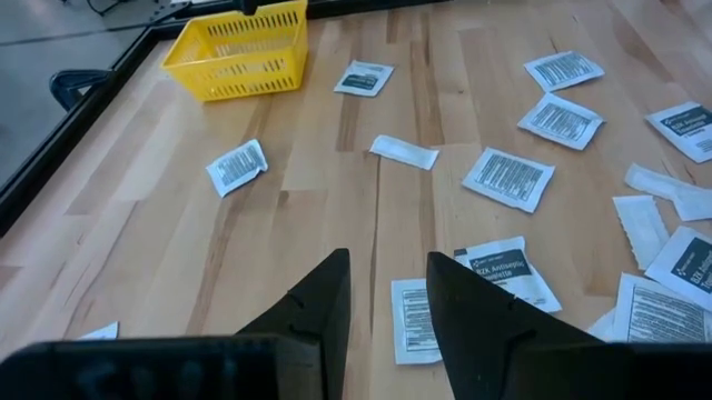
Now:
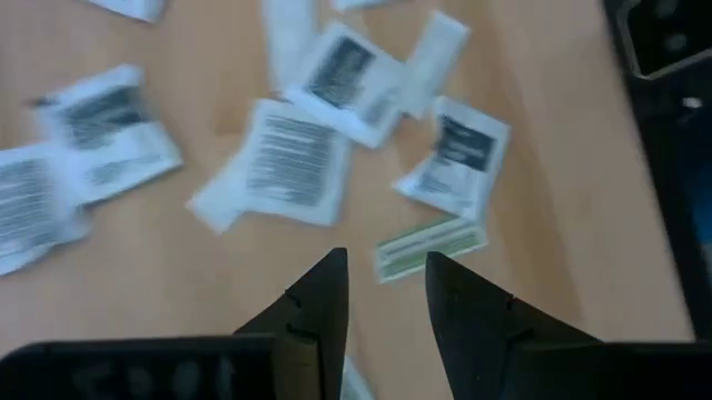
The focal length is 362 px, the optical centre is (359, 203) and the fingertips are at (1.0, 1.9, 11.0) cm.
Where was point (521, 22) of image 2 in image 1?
out of view
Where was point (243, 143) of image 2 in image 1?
[615, 305]
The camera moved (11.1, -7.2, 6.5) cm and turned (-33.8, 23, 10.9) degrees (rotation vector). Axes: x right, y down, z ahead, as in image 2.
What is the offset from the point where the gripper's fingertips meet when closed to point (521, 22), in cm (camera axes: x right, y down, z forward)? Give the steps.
In image 1: out of view, so can't triangulate
Depth by eye ≈ 20.1 cm
Right of the camera ≈ 9.1 cm
Down from the camera ≈ -10.2 cm
Offset = (right, down, depth) - fingertips = (9.1, -10.2, 20.1) - (1.0, 1.9, 11.0) = (8.1, -12.1, 9.1) cm
Between the fingers? no
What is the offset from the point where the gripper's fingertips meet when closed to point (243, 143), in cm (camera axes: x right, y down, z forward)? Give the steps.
In image 1: (615, 305)
Lens distortion: small
Corrected for the turn = (615, 305) rotated by (33.8, -23, -10.9) degrees = (435, 52)
Disparity in x = 435 - 243 = 192 px
Pixels from centre = 435 - 359 = 76 px
Depth = (focal length × move right - pixels from centre × move ahead) / disparity = (362 × 11.1 - 76 × 6.5) / 192 = (4018.2 - 494) / 192 = 3524.2 / 192 = 18.4 cm
Right of the camera = (x - centre x) × depth / focal length = (243 - 359) × 18.4 / 362 = -5.9 cm
Down from the camera = (y - centre y) × depth / focal length = (143 - 203) × 18.4 / 362 = -3.0 cm
Offset = (right, down, depth) - fingertips = (-5.9, -3.0, 18.4) - (1.0, 1.9, 11.0) = (-6.9, -4.9, 7.4) cm
Between the fingers? no
